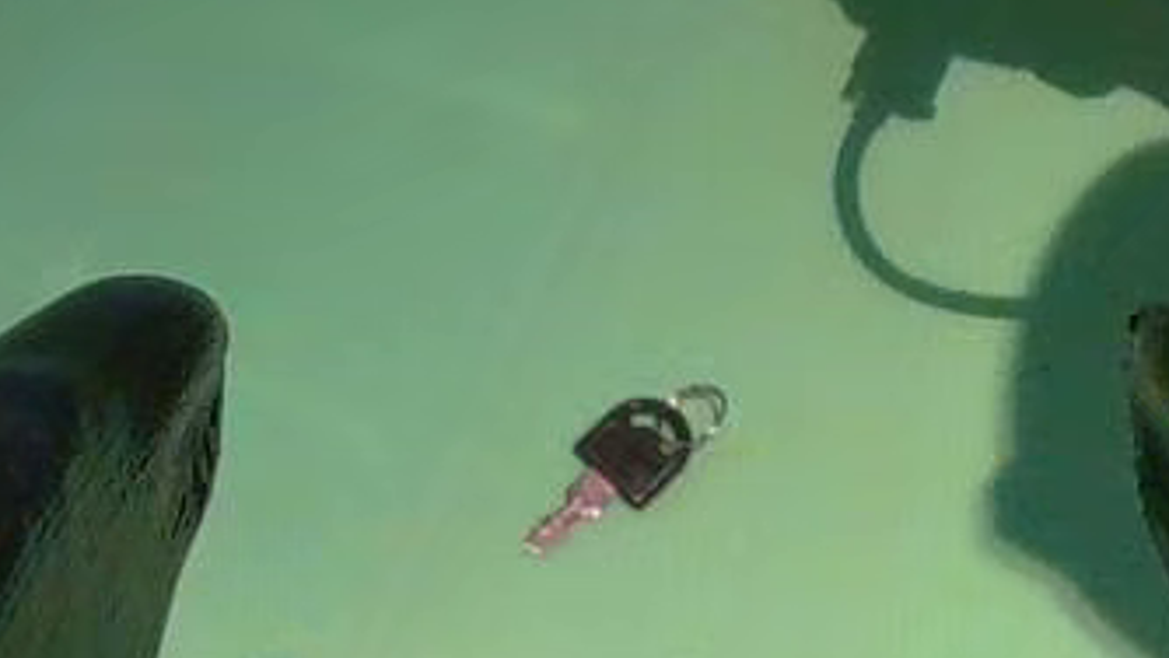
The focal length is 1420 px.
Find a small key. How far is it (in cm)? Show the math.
Location: (642, 442)
Endpoints: (535, 551), (701, 385)
Size in the image = sqrt((701 - 535)^2 + (551 - 385)^2) = 235 px
Actual size ≈ 5.2 cm
Depth = focal length * actual size / size in the image = 1420 * 5.2 / 235 = 31.4 cm
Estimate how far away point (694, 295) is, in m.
0.330
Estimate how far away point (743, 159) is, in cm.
35.3
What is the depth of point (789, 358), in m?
0.320
